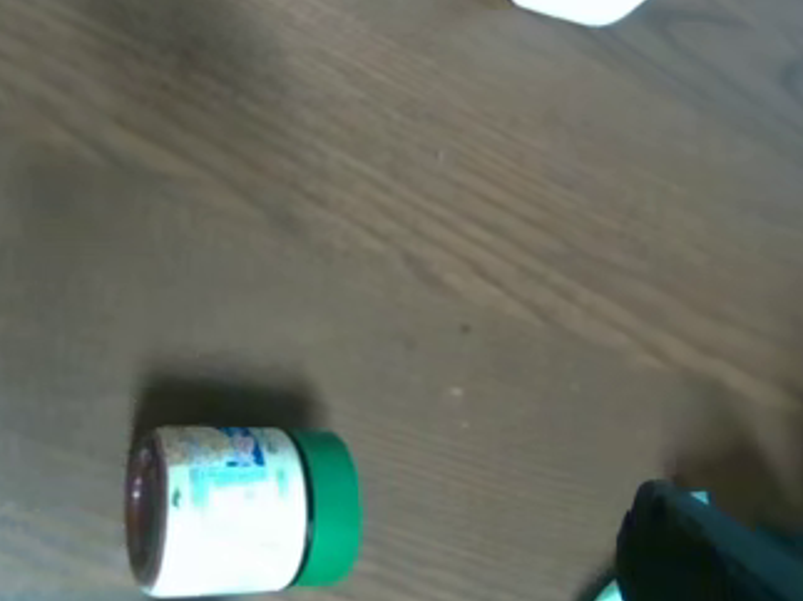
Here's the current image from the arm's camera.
(1) How far apart sideways are the gripper tips and the jar, and in what direction?
Solution: 1.7 cm left
(2) what's the forward distance to the jar from the fingertips along the gripper's axis
A. 16.2 cm
B. 8.3 cm
C. 4.2 cm
Solution: A
